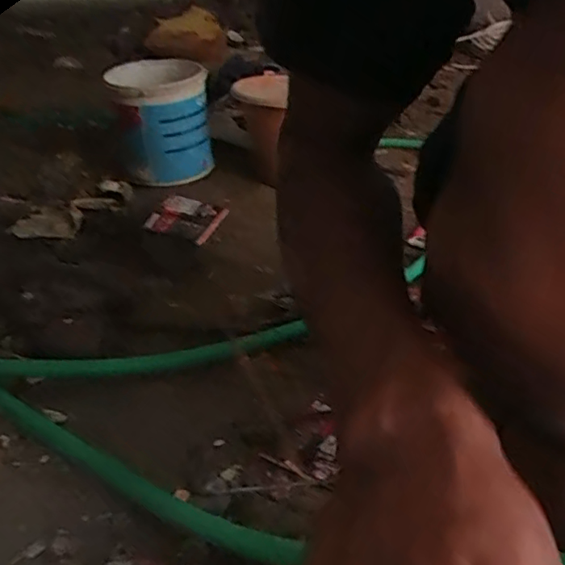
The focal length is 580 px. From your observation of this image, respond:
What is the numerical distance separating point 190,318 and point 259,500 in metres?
0.338

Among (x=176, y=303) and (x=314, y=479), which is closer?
(x=314, y=479)

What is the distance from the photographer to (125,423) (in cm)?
57.1

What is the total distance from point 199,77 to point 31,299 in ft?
1.824

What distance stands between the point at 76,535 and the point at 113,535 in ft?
0.093

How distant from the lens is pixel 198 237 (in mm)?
821

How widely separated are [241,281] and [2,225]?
337 millimetres

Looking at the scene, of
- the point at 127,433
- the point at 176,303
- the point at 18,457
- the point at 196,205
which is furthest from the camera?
the point at 196,205

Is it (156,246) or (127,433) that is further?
(156,246)

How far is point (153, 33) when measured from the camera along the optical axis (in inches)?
66.53

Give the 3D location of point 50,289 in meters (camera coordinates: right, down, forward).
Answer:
(-0.272, 0.008, 0.679)

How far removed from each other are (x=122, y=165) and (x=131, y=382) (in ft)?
2.296

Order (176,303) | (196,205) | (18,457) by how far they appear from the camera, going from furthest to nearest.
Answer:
(196,205), (176,303), (18,457)

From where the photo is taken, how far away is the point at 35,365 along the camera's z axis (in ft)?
1.975

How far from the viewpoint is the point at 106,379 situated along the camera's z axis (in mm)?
595

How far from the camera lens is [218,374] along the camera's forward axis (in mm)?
639

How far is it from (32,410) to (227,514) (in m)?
0.223

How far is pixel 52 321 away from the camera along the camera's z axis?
676mm

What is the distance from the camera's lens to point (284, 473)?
524 millimetres

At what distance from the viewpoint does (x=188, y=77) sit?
102.1 cm

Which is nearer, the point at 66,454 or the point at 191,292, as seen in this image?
the point at 66,454

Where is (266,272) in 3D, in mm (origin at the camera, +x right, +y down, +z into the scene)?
(-23, -15, 836)

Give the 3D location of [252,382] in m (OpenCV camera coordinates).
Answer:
(-0.033, 0.109, 0.633)
